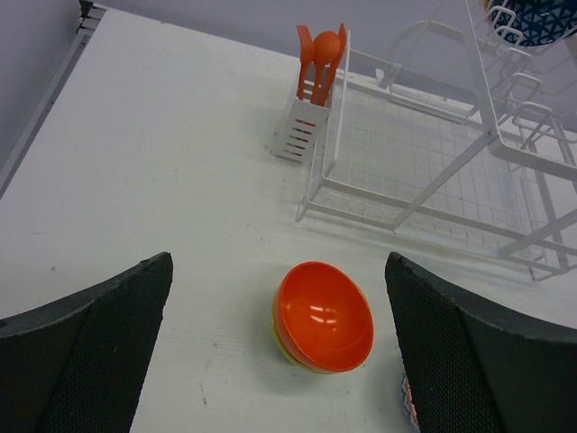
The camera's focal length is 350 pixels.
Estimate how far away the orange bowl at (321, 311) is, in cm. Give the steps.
Real size ≈ 10.9 cm
Edges: (323, 263), (323, 372)
Size in pixels = 372 - 263 = 109 px
Distance = focal length · real size / size in pixels = 350 · 10.9 / 109 = 35.0 cm
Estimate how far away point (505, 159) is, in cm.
30.2
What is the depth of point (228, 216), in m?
0.461
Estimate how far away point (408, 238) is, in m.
0.519
